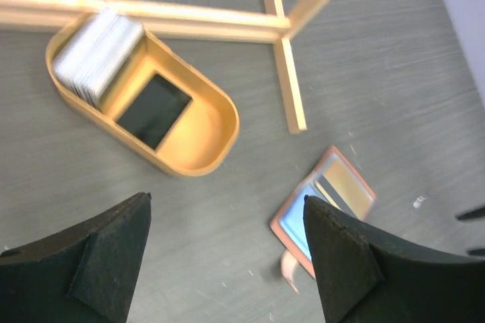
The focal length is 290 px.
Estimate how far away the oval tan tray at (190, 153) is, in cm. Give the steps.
Physical size ≈ 10.6 cm
Edge pixels: (112, 135), (170, 51)
Apparent size = sqrt((170 - 112)^2 + (135 - 51)^2) = 102 px
Distance = focal length * physical size / apparent size = 290 * 10.6 / 102 = 30.1 cm
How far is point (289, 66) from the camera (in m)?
0.38
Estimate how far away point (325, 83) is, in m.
0.42
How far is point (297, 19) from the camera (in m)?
0.35
